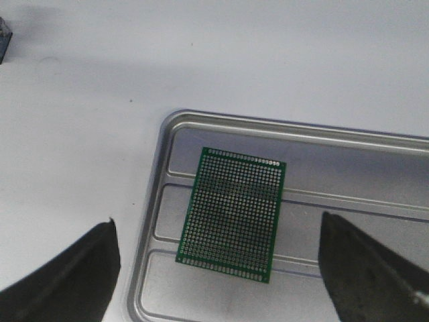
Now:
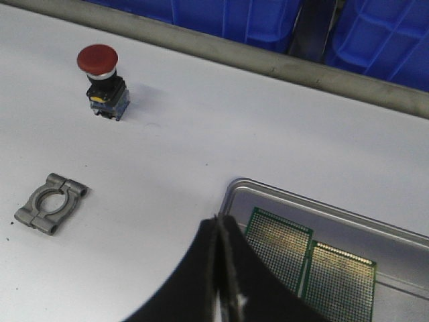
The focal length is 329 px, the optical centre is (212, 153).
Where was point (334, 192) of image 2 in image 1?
[311, 103]
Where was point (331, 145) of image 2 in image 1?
[301, 38]
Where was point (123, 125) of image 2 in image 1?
[8, 68]
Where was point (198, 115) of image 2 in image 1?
[110, 32]
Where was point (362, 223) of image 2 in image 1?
[353, 139]
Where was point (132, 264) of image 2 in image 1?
[46, 258]
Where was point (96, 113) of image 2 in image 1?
out of view
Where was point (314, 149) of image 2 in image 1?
[278, 48]
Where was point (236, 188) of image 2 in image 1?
[174, 127]
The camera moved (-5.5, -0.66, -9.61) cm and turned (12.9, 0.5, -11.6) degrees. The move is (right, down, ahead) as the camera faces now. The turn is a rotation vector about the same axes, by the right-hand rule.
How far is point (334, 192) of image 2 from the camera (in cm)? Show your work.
In image 1: (311, 103)
Lens distortion: small
Corrected for the turn = (311, 103) rotated by (-12.9, -0.5, 11.6) degrees = (308, 198)
Parallax in x = 308 - 334 = -26 px
Pixels from centre = 308 - 212 = 96 px
Depth = (focal length * move right - pixels from centre * move ahead) / parallax = (329 * (-5.5) - 96 * (-9.61)) / (-26) = (-1809.5 - (-922.56)) / (-26) = -886.94 / (-26) = 34.1 cm
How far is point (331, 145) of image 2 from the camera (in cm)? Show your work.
In image 1: (301, 38)
Lens distortion: small
Corrected for the turn = (301, 38) rotated by (-12.9, -0.5, 11.6) degrees = (307, 135)
Parallax in x = 307 - 331 = -24 px
Pixels from centre = 307 - 212 = 95 px
Depth = (focal length * move right - pixels from centre * move ahead) / parallax = (329 * (-5.5) - 95 * (-9.61)) / (-24) = (-1809.5 - (-912.95)) / (-24) = -896.55 / (-24) = 37.4 cm
